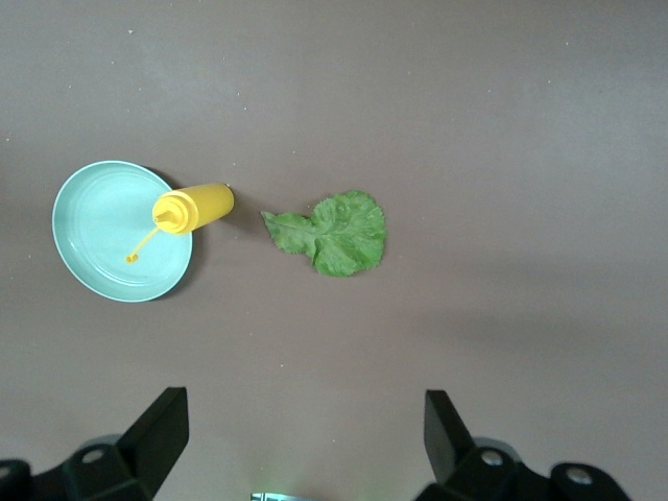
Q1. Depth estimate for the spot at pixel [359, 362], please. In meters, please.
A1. 0.600

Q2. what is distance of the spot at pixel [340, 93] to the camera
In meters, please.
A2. 0.511

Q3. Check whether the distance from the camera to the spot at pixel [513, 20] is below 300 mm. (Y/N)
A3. N

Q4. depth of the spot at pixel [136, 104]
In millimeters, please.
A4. 531

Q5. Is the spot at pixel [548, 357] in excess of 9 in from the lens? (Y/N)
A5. Y

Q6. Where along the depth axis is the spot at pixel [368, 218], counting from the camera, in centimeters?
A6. 54.2

